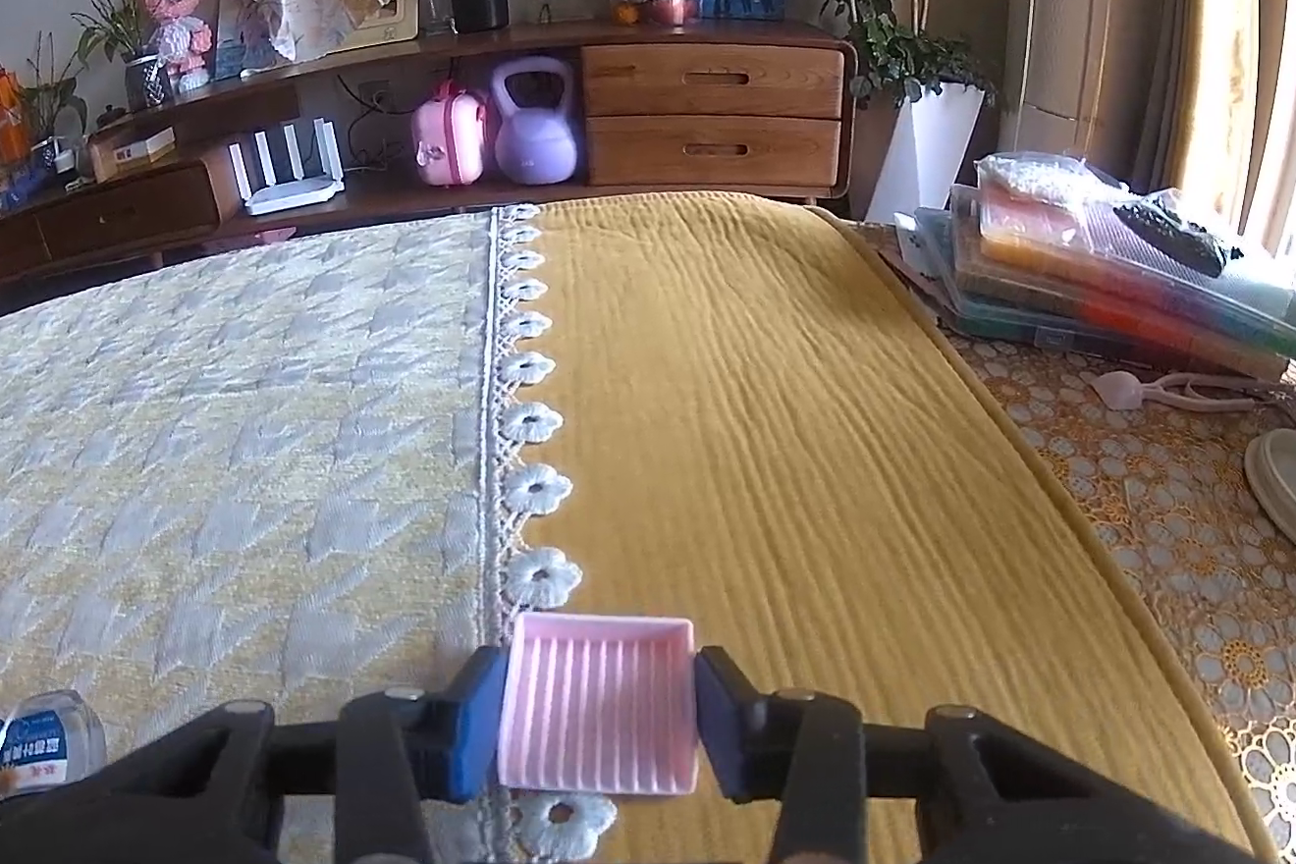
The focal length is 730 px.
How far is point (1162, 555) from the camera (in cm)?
18.8
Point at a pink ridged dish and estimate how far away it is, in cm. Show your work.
Location: (599, 692)
Endpoints: (596, 792), (605, 617)
Apparent span = sqrt((605 - 596)^2 + (792 - 617)^2) = 175 px
Physical span: about 3.6 cm
Depth = focal length * physical span / apparent span = 730 * 3.6 / 175 = 15.0 cm
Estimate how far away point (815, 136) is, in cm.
126.4
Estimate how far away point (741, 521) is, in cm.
20.9
